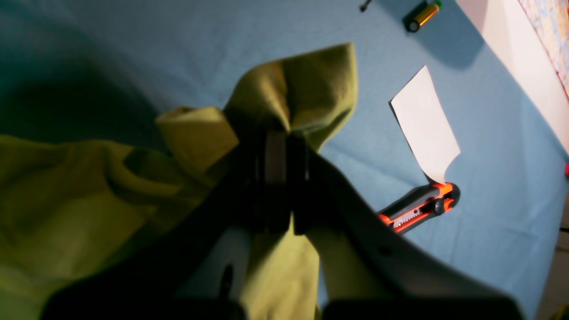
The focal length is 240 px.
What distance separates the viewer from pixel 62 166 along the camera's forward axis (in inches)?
4.86

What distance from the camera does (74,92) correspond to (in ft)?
0.455

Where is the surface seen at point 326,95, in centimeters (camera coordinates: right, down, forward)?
(1.8, -2.8, 10.6)

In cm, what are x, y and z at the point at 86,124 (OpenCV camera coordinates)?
(-11.7, -2.1, 14.3)

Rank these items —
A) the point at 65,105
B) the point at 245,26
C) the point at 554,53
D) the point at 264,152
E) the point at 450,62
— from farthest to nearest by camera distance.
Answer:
the point at 554,53, the point at 450,62, the point at 245,26, the point at 65,105, the point at 264,152

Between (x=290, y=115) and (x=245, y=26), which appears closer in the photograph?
(x=290, y=115)

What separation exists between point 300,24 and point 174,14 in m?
0.100

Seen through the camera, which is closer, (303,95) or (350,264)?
(350,264)

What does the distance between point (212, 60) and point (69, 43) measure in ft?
0.263

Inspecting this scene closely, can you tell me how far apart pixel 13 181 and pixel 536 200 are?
77.0 cm

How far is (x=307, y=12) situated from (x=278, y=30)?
3.5 centimetres

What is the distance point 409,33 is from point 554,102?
1.644ft

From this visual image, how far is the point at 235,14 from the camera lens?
0.179 metres

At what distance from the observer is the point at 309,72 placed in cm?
10.6

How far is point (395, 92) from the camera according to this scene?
27.2 centimetres

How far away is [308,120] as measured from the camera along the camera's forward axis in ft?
0.360

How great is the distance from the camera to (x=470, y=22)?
1.087 feet

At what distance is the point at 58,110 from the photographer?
13.6 centimetres

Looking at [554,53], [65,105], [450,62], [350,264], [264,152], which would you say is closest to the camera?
[350,264]

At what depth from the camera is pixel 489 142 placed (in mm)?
382

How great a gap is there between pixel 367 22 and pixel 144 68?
0.208 m

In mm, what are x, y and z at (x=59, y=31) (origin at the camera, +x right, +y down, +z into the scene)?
(-125, -72, 133)

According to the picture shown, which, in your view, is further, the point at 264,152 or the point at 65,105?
the point at 65,105
